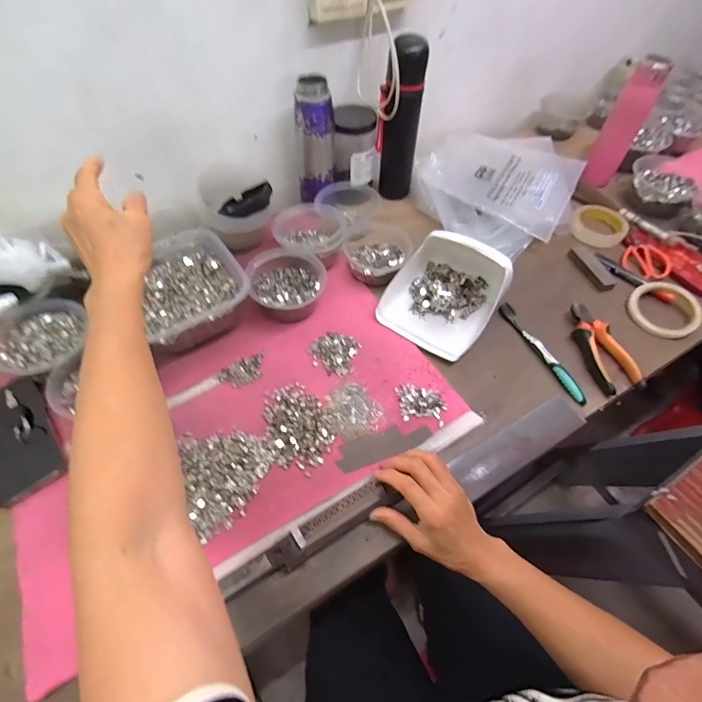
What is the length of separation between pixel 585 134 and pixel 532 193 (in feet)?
1.170

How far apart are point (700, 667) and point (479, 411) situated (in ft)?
1.459

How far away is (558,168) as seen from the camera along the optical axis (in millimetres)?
754

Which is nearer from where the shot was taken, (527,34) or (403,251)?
(403,251)

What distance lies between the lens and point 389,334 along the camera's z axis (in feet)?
1.883

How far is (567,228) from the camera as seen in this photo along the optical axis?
721mm

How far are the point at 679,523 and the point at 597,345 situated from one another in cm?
24.2

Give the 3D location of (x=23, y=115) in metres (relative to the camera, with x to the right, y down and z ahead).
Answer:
(-0.422, -0.303, 0.498)

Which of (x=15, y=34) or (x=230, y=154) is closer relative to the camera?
(x=15, y=34)

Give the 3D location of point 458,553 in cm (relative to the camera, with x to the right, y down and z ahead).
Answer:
(10.9, 20.5, 39.1)

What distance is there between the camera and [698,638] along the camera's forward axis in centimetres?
85.6

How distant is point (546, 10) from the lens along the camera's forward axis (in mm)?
885

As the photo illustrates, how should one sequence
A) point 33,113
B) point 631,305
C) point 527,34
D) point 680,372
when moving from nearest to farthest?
point 33,113, point 631,305, point 527,34, point 680,372

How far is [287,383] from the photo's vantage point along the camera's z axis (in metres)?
0.526

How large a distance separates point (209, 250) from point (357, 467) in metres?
0.389

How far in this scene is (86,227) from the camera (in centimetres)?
33.0

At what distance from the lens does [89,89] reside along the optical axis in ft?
1.688

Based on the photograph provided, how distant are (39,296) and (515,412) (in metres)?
0.668

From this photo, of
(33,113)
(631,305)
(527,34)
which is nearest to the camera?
(33,113)

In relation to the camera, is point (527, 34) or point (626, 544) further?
point (527, 34)

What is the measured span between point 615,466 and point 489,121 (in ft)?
2.912

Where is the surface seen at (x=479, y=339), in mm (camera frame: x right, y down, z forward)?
(194, -17, 583)

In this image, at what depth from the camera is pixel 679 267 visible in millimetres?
681
